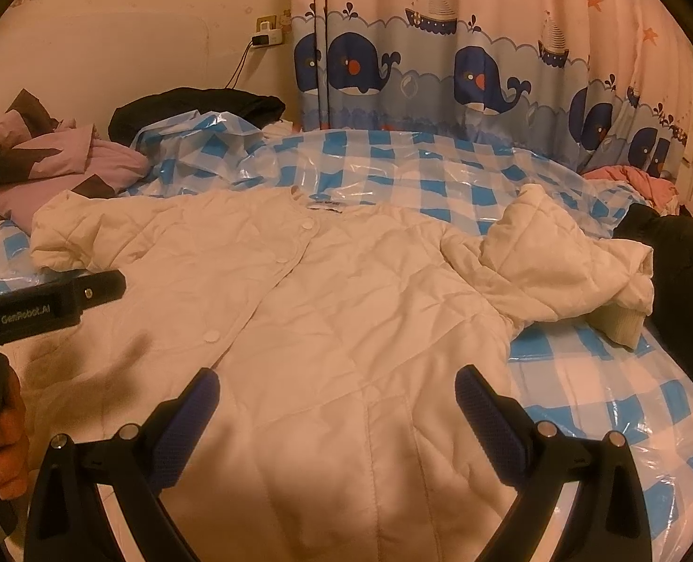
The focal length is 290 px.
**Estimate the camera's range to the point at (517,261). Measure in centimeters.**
I'd say 25.6 centimeters.

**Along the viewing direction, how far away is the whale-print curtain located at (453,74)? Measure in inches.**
It's about 26.9 inches away.

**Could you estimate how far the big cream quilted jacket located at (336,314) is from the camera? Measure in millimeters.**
Around 259 millimeters.

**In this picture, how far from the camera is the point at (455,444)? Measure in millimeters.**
The depth is 140 millimeters.

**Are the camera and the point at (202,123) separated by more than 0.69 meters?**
no

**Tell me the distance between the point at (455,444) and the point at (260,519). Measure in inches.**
4.7 inches

